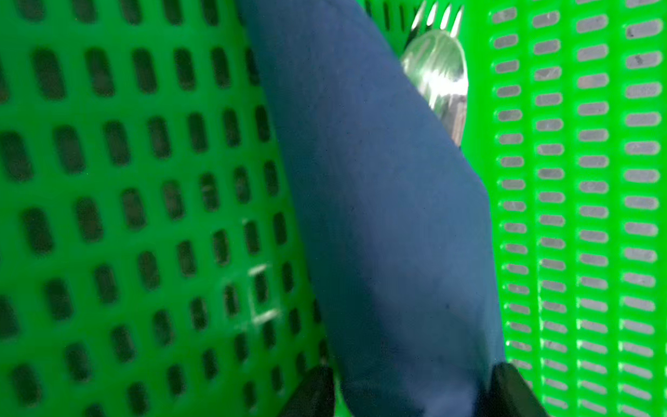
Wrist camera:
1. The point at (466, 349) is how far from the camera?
Roughly 3.4 in.
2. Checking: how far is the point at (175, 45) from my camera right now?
Roughly 3.2 in.
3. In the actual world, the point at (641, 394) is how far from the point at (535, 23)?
Roughly 5.9 in.
